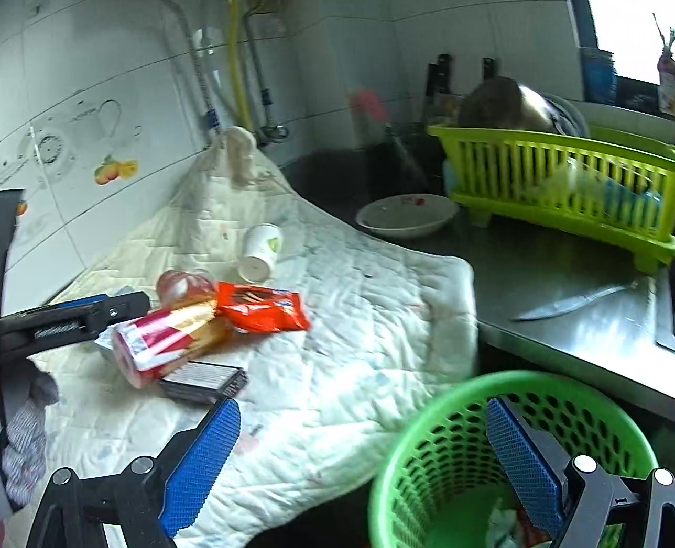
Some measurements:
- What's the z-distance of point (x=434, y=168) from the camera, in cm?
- The depth is 71.4 centimeters.
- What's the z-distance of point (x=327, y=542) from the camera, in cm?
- The depth is 36.5 centimeters.
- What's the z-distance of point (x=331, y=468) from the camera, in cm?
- The depth is 27.9 centimeters.
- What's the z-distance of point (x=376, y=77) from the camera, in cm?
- The depth is 70.5 centimeters.
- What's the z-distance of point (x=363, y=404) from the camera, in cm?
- The depth is 31.0 centimeters.
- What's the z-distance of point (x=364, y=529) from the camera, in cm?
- The depth is 37.3 centimeters.
